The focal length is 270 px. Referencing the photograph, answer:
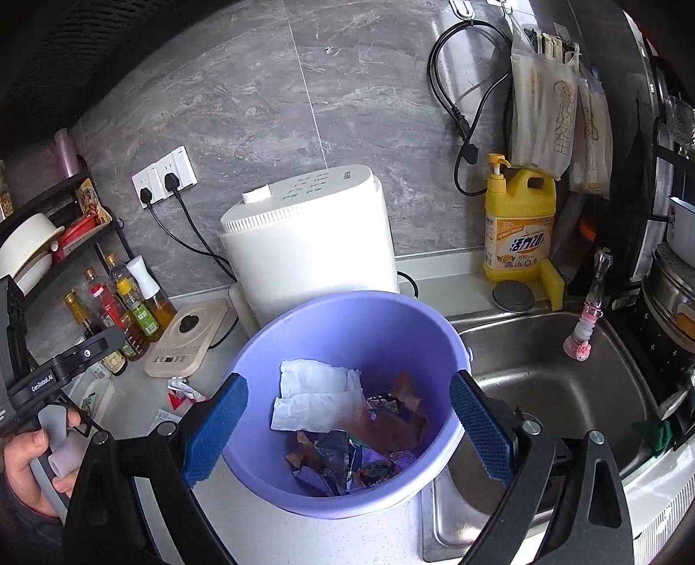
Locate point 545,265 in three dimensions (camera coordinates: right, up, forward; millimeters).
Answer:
(373, 60, 399)

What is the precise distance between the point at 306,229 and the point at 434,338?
0.506 feet

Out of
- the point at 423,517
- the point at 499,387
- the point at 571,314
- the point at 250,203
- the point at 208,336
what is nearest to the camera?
the point at 423,517

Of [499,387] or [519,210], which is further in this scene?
[499,387]

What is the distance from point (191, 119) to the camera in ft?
1.186

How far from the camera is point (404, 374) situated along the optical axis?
10.45 inches

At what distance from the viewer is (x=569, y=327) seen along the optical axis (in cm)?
36.5

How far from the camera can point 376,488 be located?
0.113m

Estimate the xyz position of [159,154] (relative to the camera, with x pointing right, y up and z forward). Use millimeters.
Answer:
(-395, 300, 398)

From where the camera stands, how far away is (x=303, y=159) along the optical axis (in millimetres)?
421

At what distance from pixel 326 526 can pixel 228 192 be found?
0.560 meters

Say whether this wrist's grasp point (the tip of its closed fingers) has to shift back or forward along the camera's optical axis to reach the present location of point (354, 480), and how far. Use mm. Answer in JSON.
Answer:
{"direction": "forward", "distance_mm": 39}

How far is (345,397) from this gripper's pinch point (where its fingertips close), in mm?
153

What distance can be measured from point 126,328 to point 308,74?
67.8 centimetres

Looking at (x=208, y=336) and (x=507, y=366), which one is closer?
(x=507, y=366)

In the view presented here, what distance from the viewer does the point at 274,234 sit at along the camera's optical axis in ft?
0.828

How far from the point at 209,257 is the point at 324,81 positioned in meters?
0.440

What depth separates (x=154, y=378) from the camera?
0.458 meters

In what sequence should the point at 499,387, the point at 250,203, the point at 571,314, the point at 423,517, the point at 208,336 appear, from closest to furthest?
the point at 423,517 → the point at 250,203 → the point at 571,314 → the point at 499,387 → the point at 208,336

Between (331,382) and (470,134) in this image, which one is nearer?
(331,382)

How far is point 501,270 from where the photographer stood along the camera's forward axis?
1.437 feet

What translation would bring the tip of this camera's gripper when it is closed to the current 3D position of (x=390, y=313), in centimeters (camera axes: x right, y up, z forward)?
(3.9, 2.3, 11.2)

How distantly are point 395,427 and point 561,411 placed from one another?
0.389 metres

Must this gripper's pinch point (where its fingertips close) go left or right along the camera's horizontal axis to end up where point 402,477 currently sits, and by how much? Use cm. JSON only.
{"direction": "right", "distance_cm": 2.8}

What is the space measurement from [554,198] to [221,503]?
69.8 cm

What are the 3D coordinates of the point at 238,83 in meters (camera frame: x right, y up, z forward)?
(-0.191, 0.377, 0.328)

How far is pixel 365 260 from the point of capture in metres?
0.282
